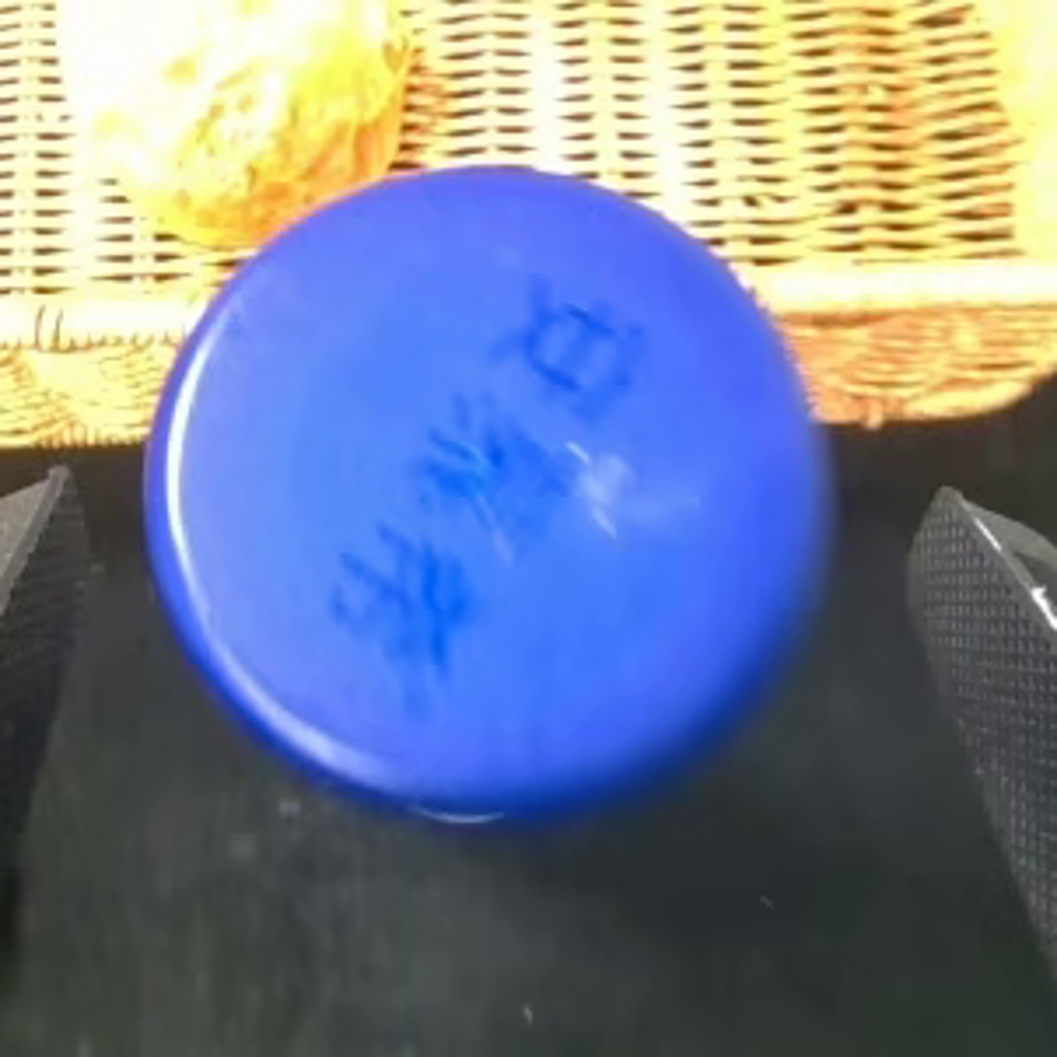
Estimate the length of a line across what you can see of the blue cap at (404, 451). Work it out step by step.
Physical size ≈ 5.1 cm
Endpoints: (187, 343), (789, 643)
Apparent size = √((789 − 187)² + (643 − 343)²) = 673 px
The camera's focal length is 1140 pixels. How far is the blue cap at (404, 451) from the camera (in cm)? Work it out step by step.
Distance = focal length × physical size / apparent size = 1140 × 5.1 / 673 = 8.6 cm
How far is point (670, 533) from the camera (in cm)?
8.2
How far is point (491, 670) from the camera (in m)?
0.081
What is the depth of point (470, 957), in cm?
23.6
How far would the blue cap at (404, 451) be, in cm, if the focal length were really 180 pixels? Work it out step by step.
Distance = focal length × physical size / apparent size = 180 × 5.1 / 673 = 1.4 cm
